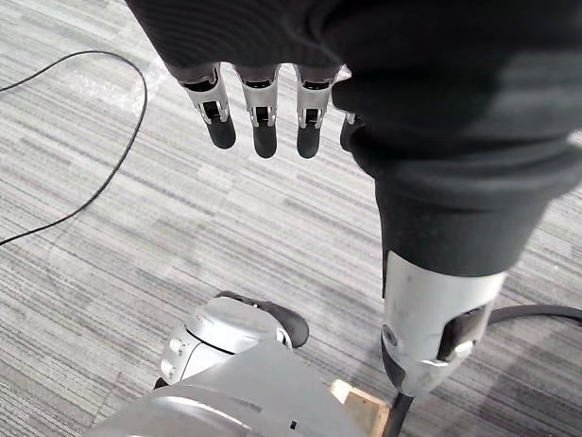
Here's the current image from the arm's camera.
3D dist the point at (x=101, y=137) to the point at (x=151, y=146): 12cm
distance from camera to the point at (x=43, y=415): 49cm
the point at (x=444, y=272) → the point at (x=43, y=415) length: 70cm
